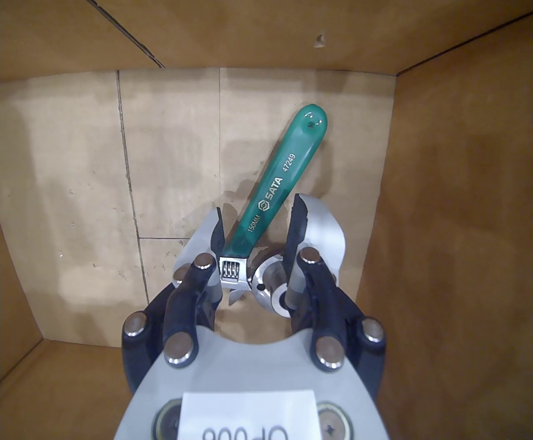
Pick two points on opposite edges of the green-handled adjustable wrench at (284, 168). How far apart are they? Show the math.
Actual span ≈ 13.1 cm
Edges: (228, 287), (315, 104)
Apparent span = √((315 - 228)² + (287 - 104)²) = 203 px
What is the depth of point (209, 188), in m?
0.14
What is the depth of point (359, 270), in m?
0.15
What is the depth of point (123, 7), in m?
0.06
